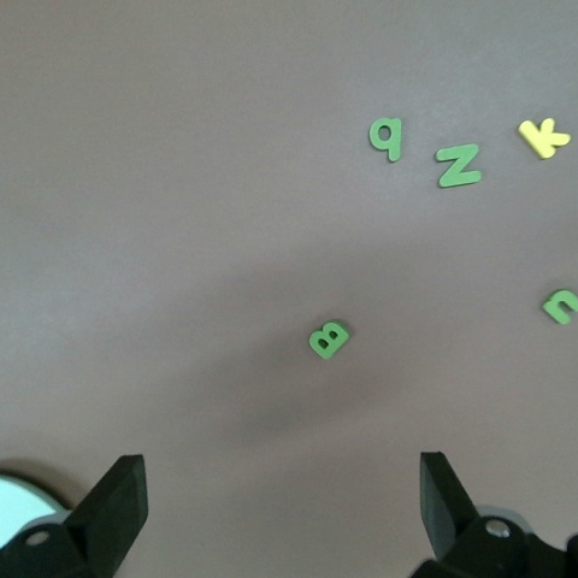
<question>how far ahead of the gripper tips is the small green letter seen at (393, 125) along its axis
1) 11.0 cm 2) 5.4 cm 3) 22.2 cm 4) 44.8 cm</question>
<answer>3</answer>
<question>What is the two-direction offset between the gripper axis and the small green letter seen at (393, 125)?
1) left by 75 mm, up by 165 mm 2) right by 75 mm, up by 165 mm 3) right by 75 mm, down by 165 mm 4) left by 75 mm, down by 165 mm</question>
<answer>2</answer>
